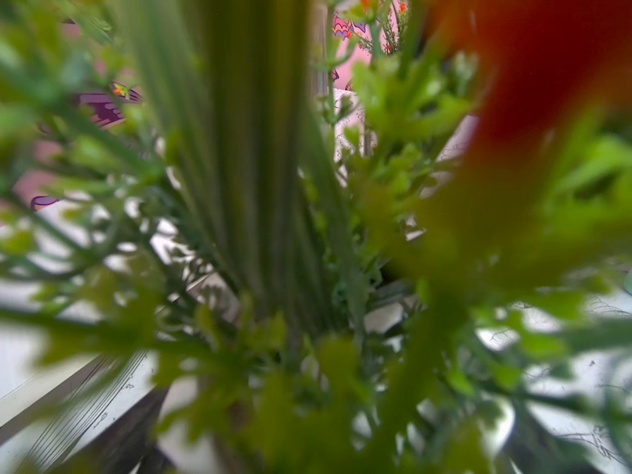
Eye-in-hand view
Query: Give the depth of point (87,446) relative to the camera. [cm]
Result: 18.3 cm
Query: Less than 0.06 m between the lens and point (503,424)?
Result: no
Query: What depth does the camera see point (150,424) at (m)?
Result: 0.072 m
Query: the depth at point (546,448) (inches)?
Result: 2.4 in
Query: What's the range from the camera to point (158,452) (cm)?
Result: 8.3 cm
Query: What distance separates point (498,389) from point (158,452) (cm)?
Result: 10.3 cm
